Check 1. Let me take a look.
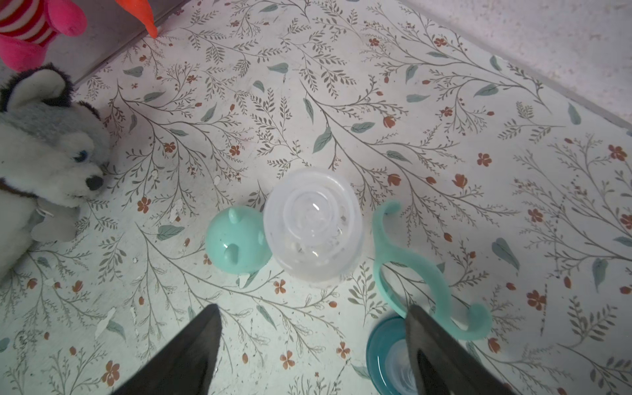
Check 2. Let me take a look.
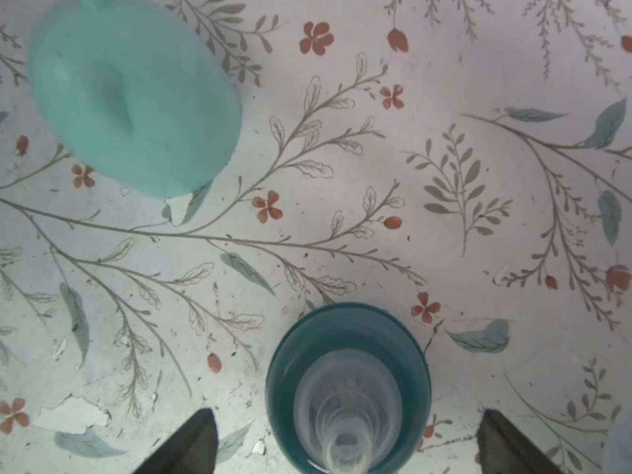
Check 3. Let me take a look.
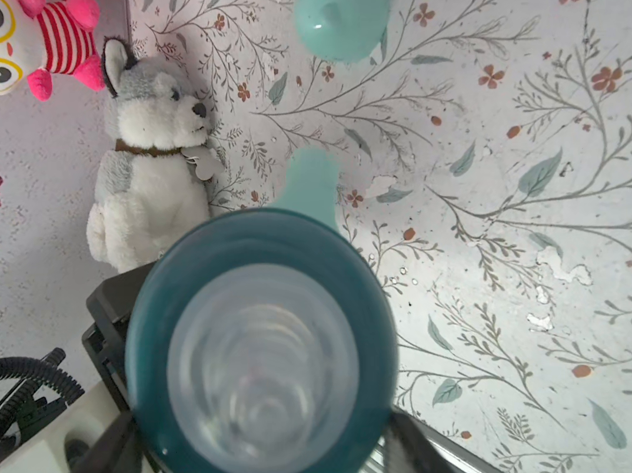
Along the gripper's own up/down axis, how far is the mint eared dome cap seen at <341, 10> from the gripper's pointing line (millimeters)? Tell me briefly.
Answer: Approximately 83 millimetres up.
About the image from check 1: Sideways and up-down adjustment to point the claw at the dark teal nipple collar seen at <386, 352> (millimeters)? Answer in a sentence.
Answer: Move 63 millimetres to the right and 114 millimetres down.
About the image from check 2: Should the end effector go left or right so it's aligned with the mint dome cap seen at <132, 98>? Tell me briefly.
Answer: left
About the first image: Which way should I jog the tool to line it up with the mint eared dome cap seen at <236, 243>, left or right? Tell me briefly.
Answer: Left, I think.
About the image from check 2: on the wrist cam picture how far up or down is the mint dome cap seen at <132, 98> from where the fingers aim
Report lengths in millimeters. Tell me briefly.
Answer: Estimate: 84 millimetres up.
